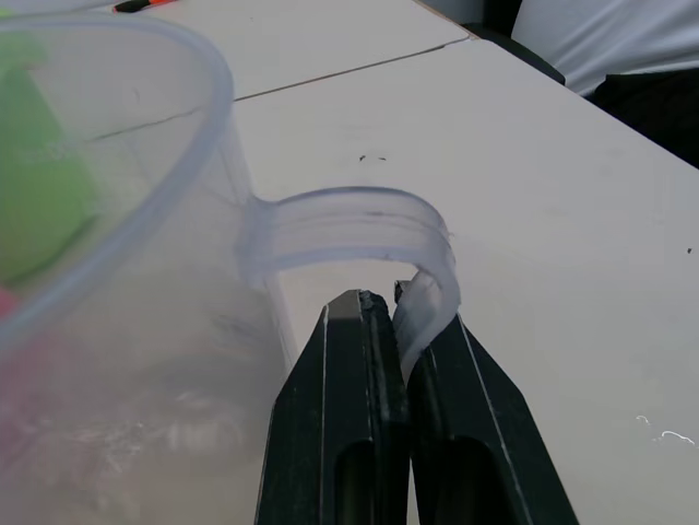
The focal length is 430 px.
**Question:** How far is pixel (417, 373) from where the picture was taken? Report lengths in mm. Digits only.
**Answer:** 65

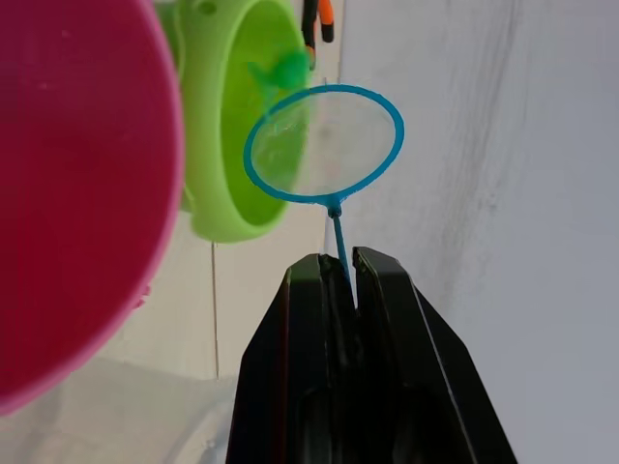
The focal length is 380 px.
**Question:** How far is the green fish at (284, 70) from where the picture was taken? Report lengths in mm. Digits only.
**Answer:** 238

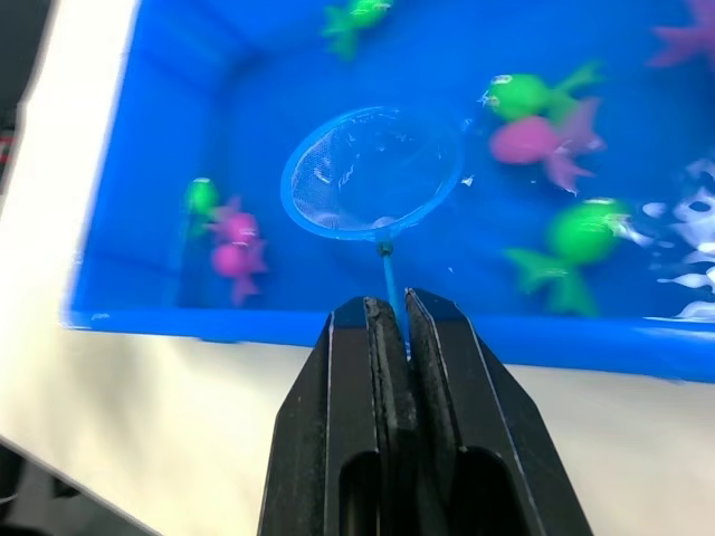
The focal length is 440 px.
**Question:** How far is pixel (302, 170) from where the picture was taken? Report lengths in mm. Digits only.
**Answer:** 182

